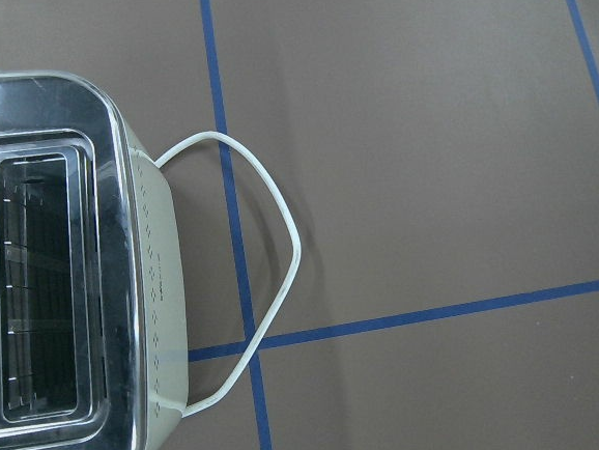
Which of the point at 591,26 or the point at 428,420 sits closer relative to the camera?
the point at 428,420

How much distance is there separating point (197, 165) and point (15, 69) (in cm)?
20.4

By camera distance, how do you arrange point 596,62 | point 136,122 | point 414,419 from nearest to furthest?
point 414,419 < point 136,122 < point 596,62

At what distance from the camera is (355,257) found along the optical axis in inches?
18.04

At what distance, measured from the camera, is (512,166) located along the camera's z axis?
48.6 centimetres

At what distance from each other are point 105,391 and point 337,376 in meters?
0.23

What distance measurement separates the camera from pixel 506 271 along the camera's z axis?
0.47m

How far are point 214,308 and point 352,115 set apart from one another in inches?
9.19

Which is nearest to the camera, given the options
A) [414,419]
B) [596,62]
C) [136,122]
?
[414,419]

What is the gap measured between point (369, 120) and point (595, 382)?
32.9cm

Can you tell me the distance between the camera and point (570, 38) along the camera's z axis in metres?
0.52

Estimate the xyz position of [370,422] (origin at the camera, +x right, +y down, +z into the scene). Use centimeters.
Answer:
(6.3, 17.6, 43.1)

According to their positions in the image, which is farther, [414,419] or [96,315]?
[414,419]

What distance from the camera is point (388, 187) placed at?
0.47 meters

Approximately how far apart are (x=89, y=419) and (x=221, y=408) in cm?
19.2

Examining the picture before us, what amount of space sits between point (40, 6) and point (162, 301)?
36.3 cm

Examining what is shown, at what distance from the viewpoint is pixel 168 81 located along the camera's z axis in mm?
480

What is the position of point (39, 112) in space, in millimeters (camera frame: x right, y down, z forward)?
(-149, -65, 276)

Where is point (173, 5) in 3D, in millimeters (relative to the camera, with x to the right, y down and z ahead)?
(-130, -227, 496)

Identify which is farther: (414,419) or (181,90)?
(181,90)

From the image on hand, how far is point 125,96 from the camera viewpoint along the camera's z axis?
1.553ft

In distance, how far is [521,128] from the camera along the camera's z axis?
19.49 inches

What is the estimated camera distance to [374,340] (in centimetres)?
44.5
